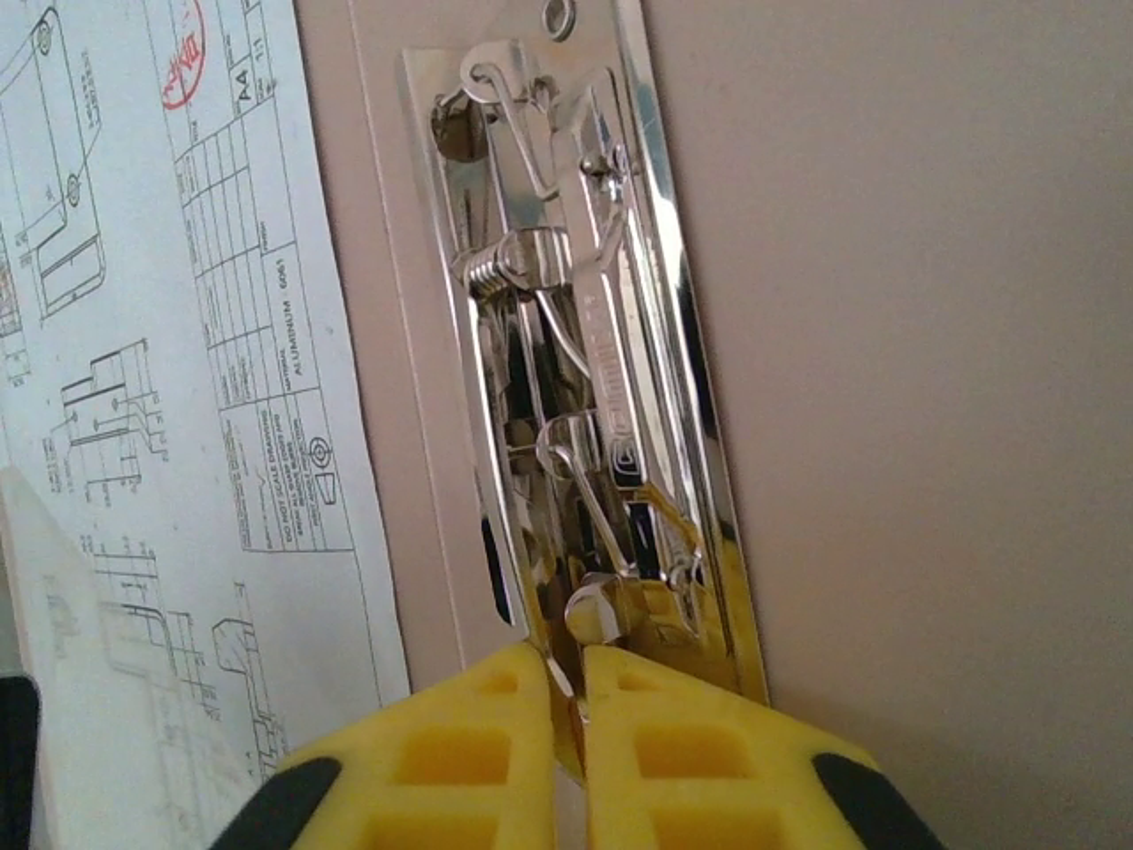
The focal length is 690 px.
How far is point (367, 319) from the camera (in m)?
0.117
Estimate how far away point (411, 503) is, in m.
0.116
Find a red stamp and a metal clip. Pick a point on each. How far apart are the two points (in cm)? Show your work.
Red stamp: pixel (186, 66), depth ≈ 15.5 cm
Metal clip: pixel (537, 124), depth ≈ 8.3 cm
Difference across the image ≈ 9.5 cm
Depth difference = 15.5 - 8.3 = 7.2 cm
Straight-line distance = √(difference across the image² + depth difference²) = √(9.5² + 7.2²) = 11.9 cm
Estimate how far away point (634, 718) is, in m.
0.071
